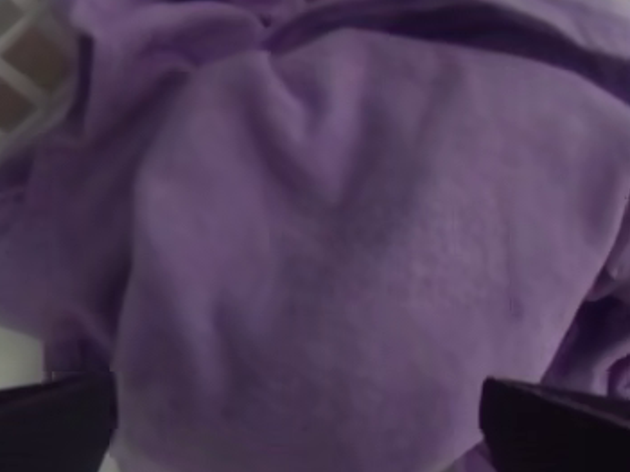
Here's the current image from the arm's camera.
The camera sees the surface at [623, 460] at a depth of 2.6 inches.
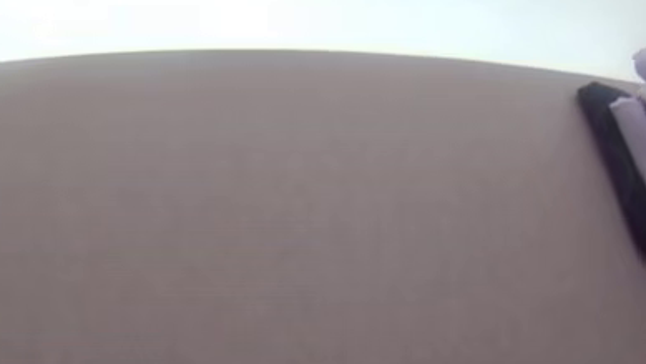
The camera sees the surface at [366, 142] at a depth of 15.3 inches.
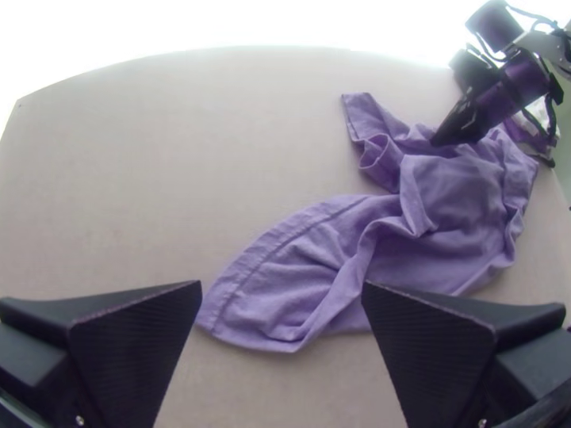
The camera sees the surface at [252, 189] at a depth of 11.1 inches.
